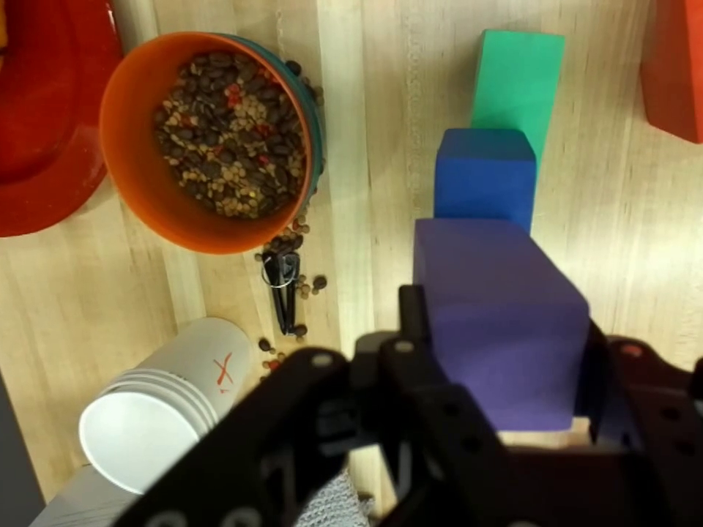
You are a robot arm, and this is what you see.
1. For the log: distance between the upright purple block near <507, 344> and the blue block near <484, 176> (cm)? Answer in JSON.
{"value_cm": 8.2}
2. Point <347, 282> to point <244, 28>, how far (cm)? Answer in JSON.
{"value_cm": 17.9}
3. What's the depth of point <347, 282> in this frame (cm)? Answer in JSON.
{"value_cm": 39.0}
